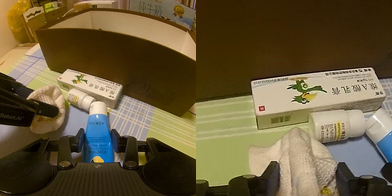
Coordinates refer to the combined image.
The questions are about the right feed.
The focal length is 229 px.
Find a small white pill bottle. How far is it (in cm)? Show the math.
Pixel: (336, 127)
Opposite edges: (337, 109), (339, 141)
Size in the image = sqrt((339 - 337)**2 + (141 - 109)**2) = 32 px
Physical size ~ 2.7 cm
Depth = focal length * physical size / size in the image = 229 * 2.7 / 32 = 19.3 cm
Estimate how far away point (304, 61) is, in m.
0.202
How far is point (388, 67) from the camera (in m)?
0.241
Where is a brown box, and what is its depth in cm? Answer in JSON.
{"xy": [303, 34], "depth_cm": 17.2}
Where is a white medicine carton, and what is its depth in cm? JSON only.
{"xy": [315, 98], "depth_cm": 20.3}
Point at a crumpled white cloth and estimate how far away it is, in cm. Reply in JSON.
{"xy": [306, 159], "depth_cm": 13.8}
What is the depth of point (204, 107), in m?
0.210
